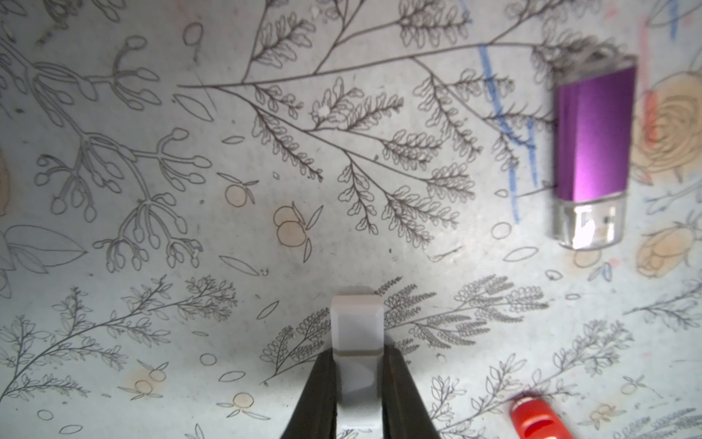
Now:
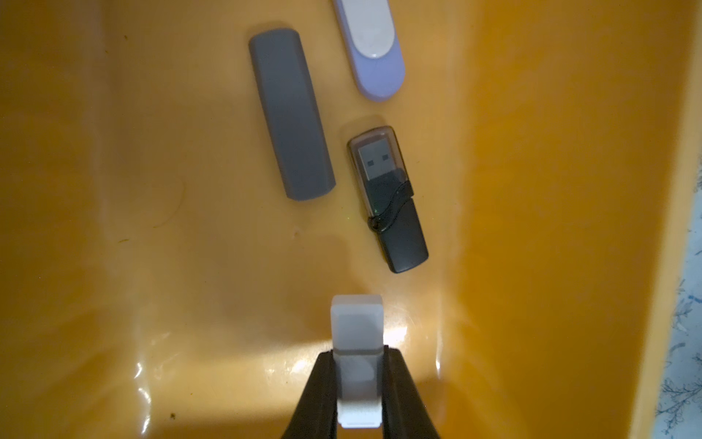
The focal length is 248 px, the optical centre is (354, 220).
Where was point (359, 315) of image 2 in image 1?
moved
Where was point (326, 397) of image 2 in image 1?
on the gripper
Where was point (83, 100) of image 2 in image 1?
out of view
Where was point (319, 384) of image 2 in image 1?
on the gripper
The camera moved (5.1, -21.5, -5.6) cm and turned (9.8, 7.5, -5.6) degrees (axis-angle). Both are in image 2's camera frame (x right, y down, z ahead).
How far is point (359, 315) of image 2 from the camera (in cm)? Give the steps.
Match in image 1: it moved, so can't triangulate
Depth by eye ≈ 8.0 cm
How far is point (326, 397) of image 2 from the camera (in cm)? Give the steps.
Match in image 1: it moves with the camera, so can't triangulate
Depth by eye ≈ 6.6 cm
